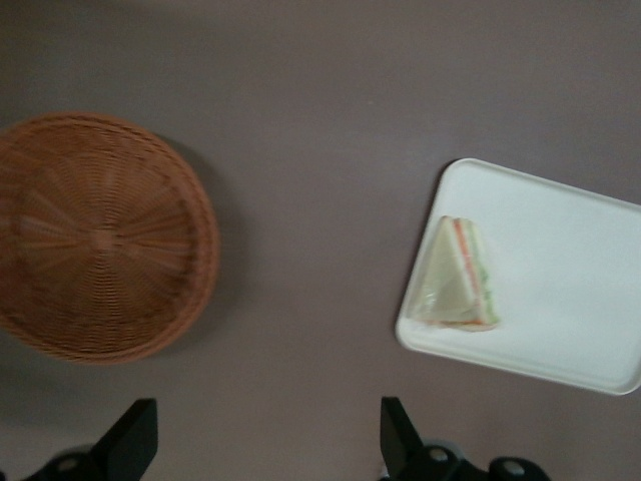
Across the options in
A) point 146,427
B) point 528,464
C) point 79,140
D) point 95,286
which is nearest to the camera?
point 528,464

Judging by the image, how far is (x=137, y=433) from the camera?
0.393 feet

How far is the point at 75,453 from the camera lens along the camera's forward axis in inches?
3.90

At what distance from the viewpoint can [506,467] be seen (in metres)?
0.10

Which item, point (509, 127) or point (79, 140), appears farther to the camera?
point (509, 127)

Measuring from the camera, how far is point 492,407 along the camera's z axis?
559 millimetres

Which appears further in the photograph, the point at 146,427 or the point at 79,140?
the point at 79,140

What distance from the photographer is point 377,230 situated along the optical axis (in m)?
0.52

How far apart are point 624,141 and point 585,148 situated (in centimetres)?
5.4

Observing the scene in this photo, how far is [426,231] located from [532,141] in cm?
18.4

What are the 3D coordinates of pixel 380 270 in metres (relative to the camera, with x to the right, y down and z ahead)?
(0.076, 0.033, 0.522)

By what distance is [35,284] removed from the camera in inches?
18.67

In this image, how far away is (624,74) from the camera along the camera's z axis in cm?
50.8

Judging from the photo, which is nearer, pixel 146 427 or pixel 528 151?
pixel 146 427

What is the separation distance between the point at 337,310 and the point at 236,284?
0.14 m

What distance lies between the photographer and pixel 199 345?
1.709ft

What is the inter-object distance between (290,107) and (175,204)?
188 mm

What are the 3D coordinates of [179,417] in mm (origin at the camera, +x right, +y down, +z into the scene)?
(-198, 237, 533)

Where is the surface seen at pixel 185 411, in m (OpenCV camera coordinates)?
(-0.189, 0.228, 0.532)

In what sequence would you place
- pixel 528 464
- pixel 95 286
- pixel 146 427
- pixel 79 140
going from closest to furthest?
pixel 528 464 → pixel 146 427 → pixel 79 140 → pixel 95 286

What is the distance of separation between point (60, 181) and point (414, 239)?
44.8 centimetres

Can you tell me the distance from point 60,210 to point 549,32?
0.65 m

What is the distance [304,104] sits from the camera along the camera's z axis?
48.8 centimetres
